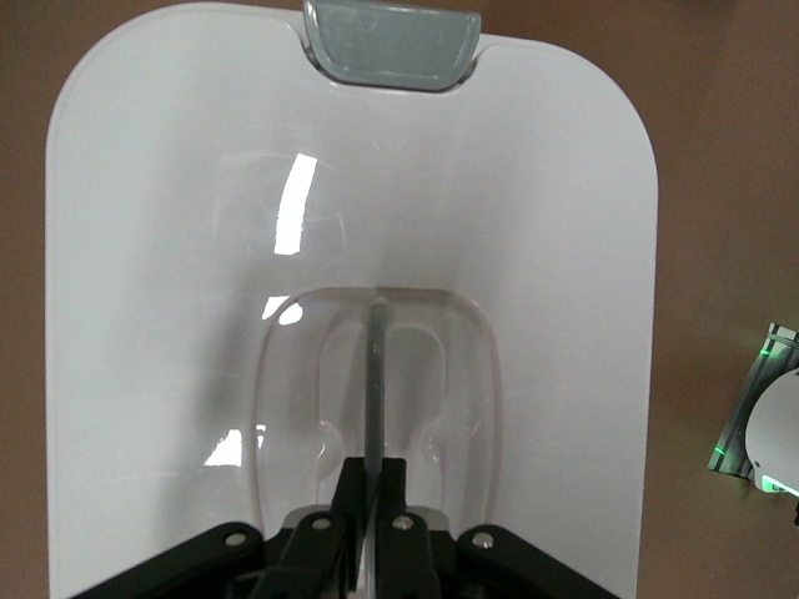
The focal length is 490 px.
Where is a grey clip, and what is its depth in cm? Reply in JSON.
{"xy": [381, 44], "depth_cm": 16.6}
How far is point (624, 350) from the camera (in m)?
0.19
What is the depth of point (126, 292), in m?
0.17
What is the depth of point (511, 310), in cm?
19.4
